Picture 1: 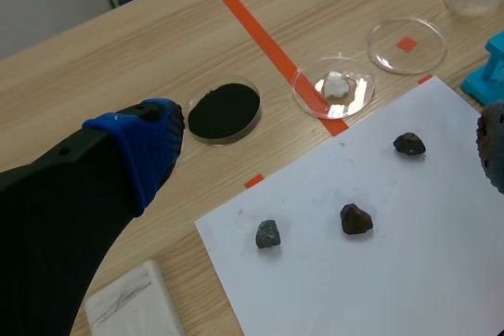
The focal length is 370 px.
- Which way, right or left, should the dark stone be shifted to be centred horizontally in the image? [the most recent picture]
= left
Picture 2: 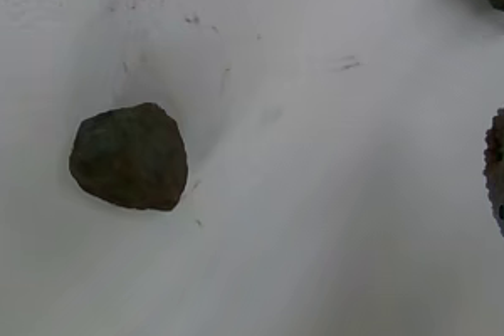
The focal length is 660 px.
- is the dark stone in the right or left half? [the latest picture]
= left
